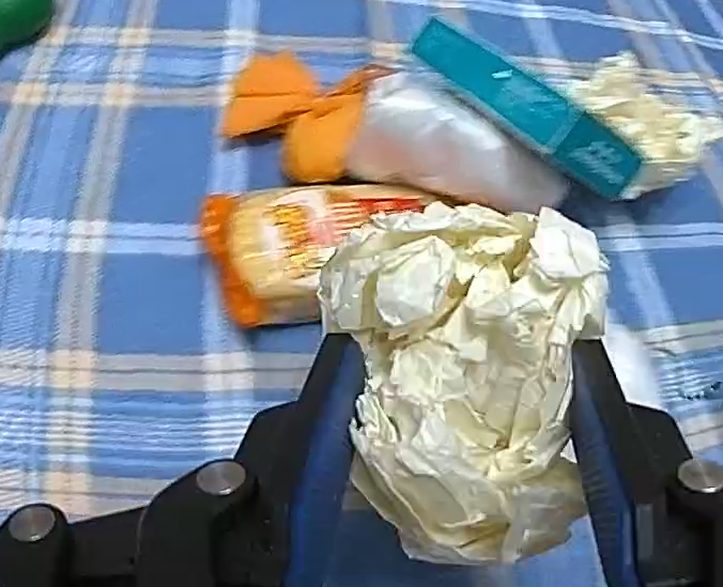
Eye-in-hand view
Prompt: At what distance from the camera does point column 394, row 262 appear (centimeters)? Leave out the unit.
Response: 11.8

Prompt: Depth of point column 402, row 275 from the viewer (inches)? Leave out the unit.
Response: 4.5

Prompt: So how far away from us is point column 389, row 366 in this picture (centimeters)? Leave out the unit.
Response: 11.5

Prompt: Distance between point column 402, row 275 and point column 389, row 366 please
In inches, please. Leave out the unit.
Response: 0.6

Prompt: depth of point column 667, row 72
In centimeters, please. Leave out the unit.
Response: 31.6

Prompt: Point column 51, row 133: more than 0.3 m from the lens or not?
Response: No

